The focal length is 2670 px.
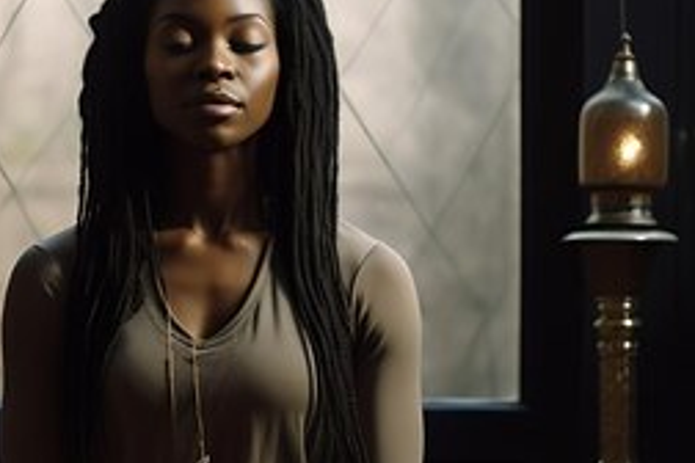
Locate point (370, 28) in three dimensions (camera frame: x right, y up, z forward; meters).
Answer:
(0.04, 0.33, 4.38)

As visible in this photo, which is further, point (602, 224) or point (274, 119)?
point (602, 224)

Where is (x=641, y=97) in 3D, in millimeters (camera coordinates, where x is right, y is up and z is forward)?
(441, 201, 4042)

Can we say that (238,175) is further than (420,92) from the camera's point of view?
No

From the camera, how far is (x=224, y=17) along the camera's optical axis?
324 centimetres

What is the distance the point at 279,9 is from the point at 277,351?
16.9 inches

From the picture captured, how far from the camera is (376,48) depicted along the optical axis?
14.4 feet

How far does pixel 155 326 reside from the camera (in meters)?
3.26

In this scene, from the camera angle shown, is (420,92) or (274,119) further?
(420,92)

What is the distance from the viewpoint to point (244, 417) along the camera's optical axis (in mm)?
3215

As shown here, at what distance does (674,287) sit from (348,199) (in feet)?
1.79

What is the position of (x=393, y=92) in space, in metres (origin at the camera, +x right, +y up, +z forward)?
(0.07, 0.23, 4.38)

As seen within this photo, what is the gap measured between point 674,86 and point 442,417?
0.65 metres

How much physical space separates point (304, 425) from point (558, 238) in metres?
1.17

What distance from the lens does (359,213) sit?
4374 mm

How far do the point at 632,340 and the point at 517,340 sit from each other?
33cm

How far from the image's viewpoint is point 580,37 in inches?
169

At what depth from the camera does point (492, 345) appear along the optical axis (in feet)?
14.3

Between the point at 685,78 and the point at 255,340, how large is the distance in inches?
50.5

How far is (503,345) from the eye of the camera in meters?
4.37

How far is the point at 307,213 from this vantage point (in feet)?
10.9
